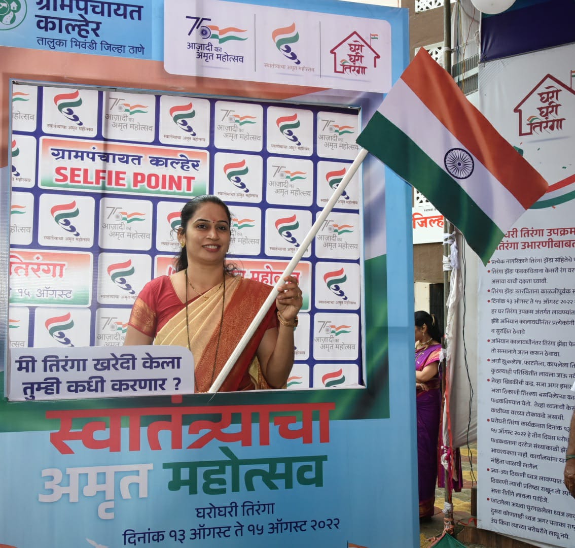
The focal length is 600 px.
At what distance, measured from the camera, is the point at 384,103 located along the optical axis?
8.11ft

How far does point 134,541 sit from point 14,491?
52cm

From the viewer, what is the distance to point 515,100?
3951mm

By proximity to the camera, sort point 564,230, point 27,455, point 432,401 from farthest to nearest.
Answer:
point 432,401
point 564,230
point 27,455

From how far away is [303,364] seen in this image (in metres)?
2.68

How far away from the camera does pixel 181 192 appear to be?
2.55m

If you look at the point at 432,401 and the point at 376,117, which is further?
the point at 432,401

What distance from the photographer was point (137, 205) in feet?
8.25

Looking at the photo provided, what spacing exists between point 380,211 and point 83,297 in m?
1.36

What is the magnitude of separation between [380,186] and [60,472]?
1839 mm

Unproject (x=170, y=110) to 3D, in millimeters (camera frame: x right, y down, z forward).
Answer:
(-501, -699, 2568)

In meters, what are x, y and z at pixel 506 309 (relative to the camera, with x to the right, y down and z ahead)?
(1.43, 0.23, 3.92)

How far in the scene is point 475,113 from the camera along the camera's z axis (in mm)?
2590

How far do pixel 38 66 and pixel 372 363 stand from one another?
190cm

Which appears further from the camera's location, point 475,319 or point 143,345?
point 475,319

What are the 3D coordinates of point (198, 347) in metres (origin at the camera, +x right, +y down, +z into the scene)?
(-0.38, 0.31, 2.55)

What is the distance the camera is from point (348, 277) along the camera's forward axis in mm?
2742

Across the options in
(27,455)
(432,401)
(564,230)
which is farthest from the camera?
(432,401)

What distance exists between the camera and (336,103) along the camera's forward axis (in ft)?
9.04

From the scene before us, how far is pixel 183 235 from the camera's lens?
2.57m

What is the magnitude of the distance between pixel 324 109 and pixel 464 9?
2.15m

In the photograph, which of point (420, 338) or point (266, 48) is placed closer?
point (266, 48)

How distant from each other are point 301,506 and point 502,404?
6.04 feet
